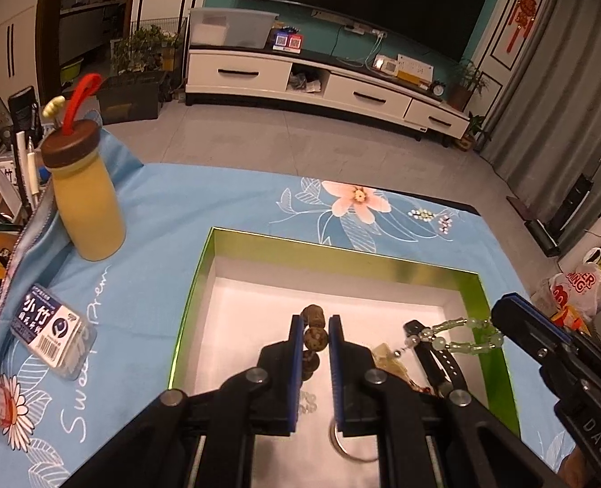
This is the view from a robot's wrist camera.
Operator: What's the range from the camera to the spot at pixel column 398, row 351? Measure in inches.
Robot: 9.9 inches
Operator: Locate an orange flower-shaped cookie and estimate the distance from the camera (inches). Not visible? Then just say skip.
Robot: skip
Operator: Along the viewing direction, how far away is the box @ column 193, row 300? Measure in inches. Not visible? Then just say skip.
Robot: 7.1 inches
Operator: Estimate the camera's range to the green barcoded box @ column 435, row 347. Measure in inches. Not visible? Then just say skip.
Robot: skip
